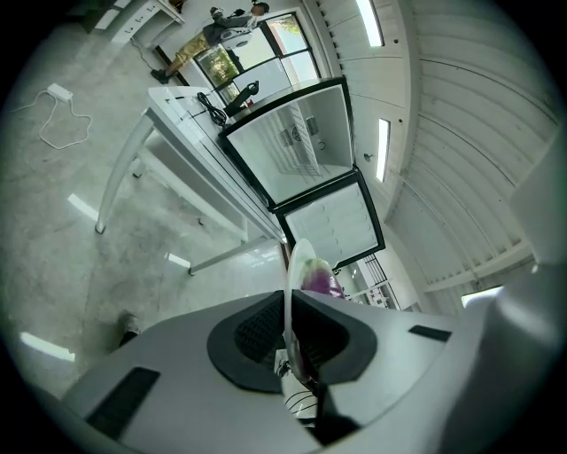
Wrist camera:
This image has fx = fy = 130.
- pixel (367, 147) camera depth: 270.6 centimeters
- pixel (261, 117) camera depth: 35.5 centimeters
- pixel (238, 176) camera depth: 48.6 centimeters
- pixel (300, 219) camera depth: 63.6 centimeters
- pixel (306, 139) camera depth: 50.5 centimeters
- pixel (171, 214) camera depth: 90.4 centimeters
